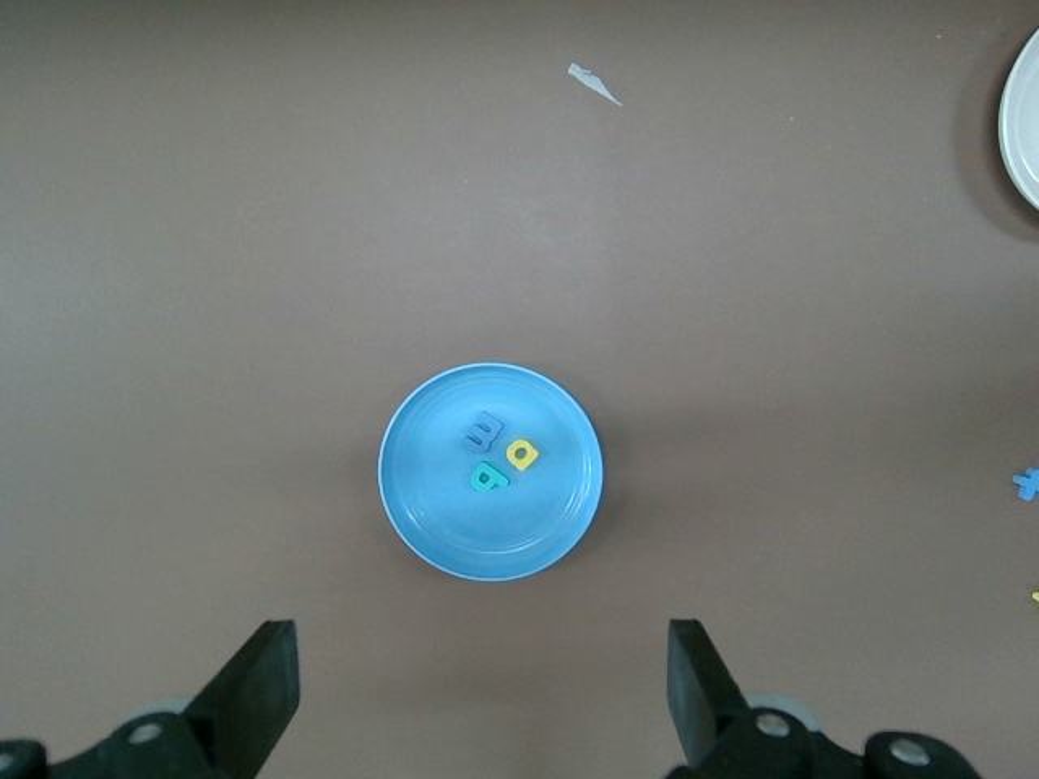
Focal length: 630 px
I need the width of the blue plate @ <492, 455>. (in cm)
Approximately 19.7 cm.

depth from camera for the blue plate @ <492, 455>
(in cm)
Approximately 57.0 cm.

